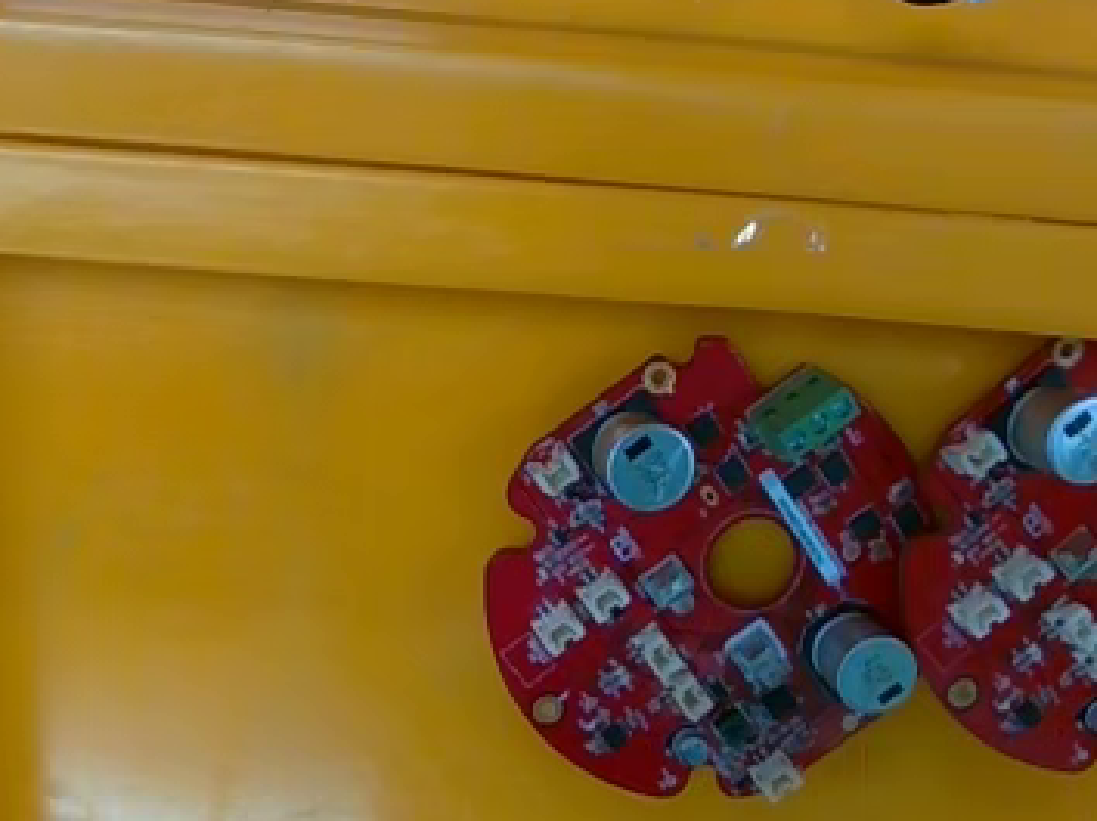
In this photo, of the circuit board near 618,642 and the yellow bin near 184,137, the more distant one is the circuit board.
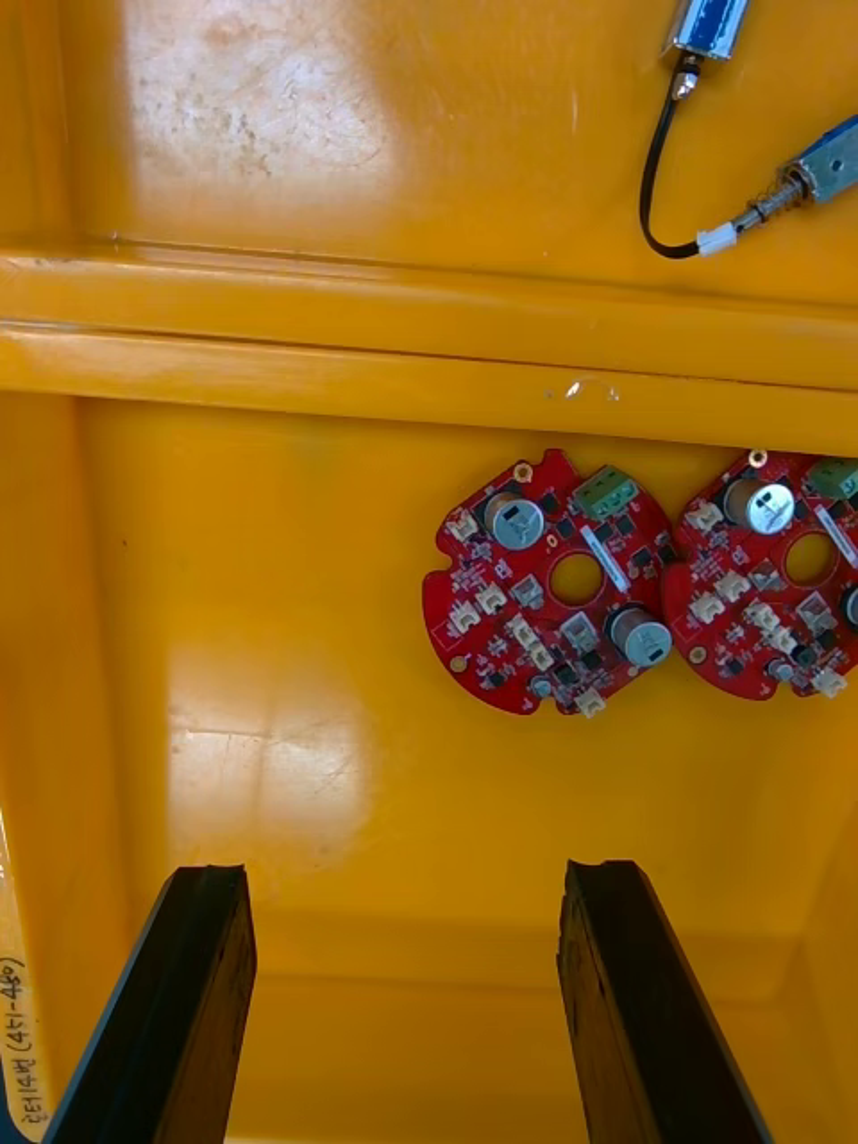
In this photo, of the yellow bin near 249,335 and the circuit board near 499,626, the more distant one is the circuit board.
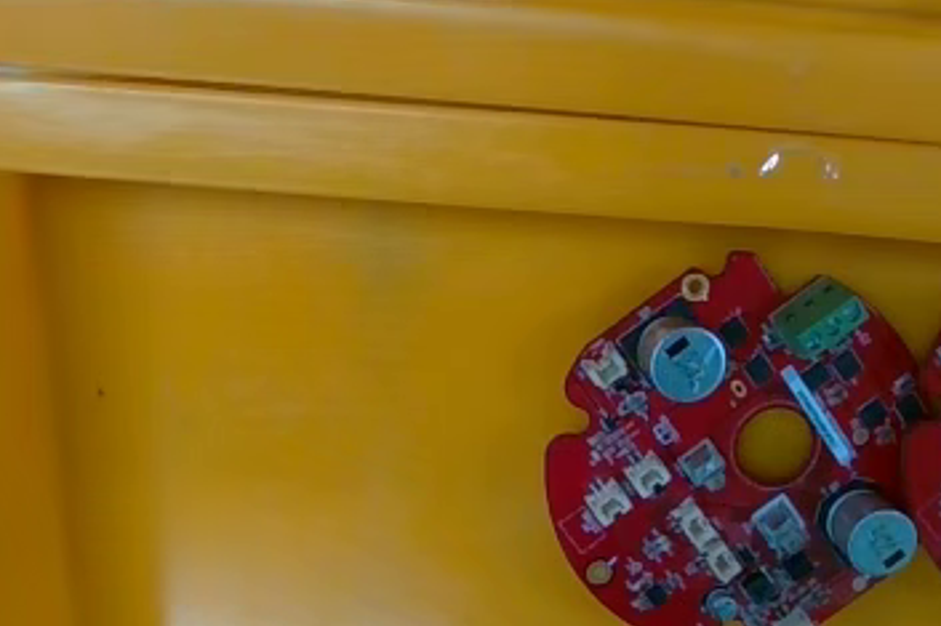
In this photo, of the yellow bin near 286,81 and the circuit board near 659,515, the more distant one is the circuit board.
